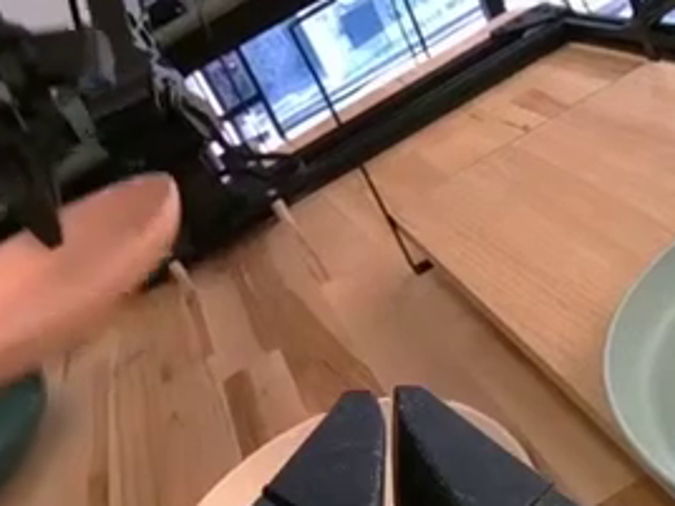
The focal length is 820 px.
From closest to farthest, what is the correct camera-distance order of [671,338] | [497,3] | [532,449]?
[671,338], [532,449], [497,3]

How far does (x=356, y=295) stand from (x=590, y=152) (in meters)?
0.175

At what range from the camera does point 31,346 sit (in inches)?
17.02

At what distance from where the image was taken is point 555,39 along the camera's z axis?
763 mm

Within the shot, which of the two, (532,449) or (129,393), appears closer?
(532,449)

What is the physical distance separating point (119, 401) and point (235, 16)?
59.0 cm

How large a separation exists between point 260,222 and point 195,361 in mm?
193

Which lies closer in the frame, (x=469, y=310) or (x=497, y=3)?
(x=469, y=310)

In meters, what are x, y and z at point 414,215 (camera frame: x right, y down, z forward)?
(0.048, -0.023, 0.518)

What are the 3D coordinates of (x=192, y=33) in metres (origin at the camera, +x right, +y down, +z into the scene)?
(-0.179, -0.268, 1.007)

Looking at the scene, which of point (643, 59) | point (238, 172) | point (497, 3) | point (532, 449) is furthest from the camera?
point (497, 3)

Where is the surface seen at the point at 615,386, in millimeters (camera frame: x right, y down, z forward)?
(97, 47, 288)

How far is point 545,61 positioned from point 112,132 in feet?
1.276

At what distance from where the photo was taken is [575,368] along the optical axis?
0.336 m

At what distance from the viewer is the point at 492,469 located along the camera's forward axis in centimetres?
7.9

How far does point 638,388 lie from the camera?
0.960 ft

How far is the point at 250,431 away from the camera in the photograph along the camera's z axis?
1.552 ft

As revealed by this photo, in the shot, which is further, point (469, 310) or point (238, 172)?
point (238, 172)

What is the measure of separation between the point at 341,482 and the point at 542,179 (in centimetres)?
42.3

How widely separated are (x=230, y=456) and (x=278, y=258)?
228 mm

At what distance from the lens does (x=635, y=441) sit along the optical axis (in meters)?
0.266

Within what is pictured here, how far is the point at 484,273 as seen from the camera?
1.398 feet

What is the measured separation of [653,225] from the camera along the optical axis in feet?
1.288
